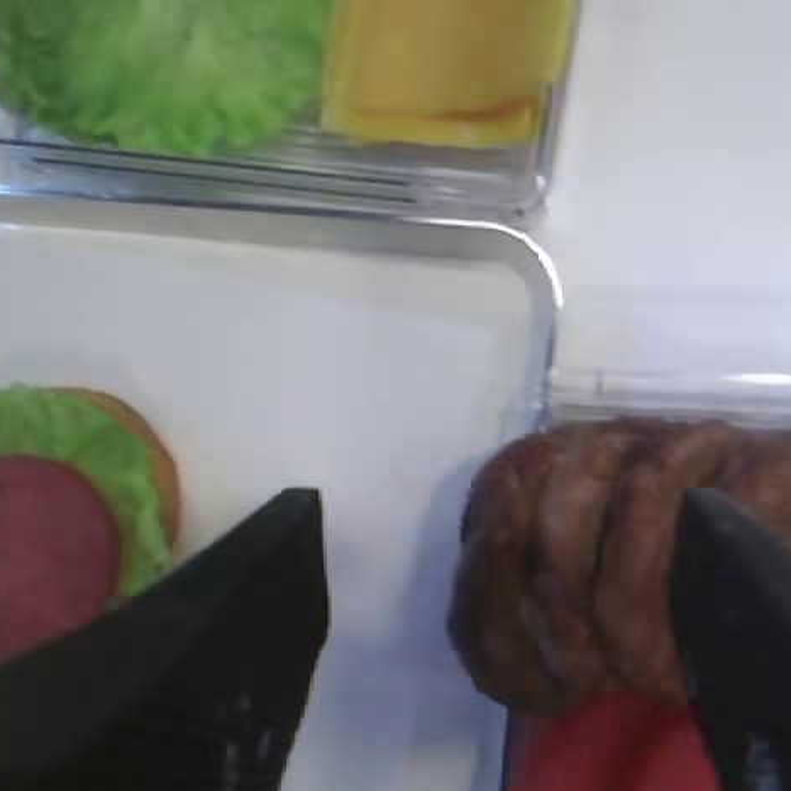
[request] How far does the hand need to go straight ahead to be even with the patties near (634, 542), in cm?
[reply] 9.3 centimetres
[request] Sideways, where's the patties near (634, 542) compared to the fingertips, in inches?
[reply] Right by 1.5 inches
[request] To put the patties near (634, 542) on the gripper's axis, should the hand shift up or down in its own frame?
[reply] Down
